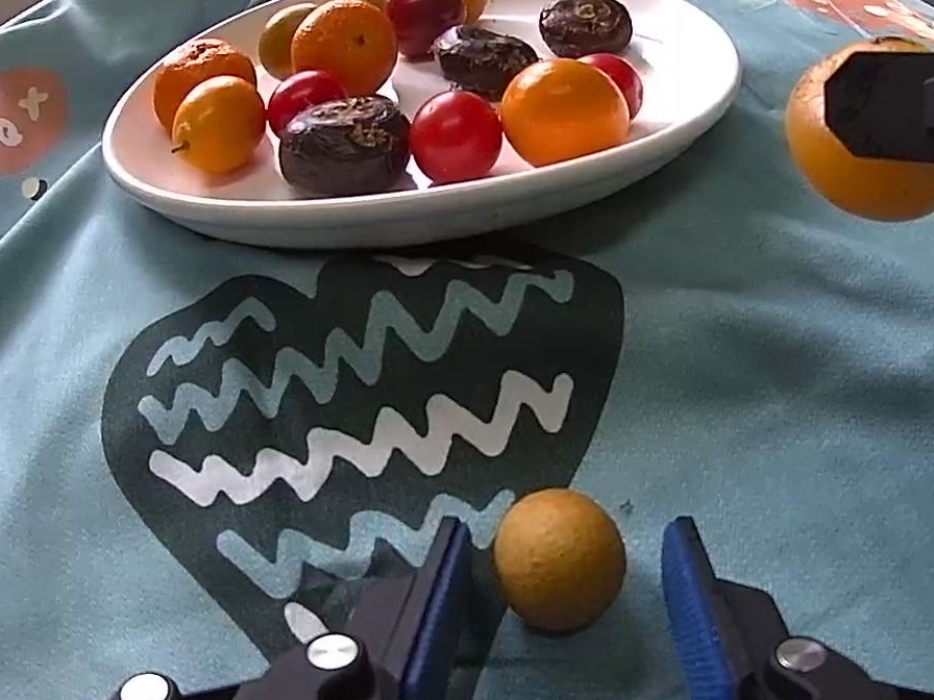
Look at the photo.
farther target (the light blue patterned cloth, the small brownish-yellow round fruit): The light blue patterned cloth.
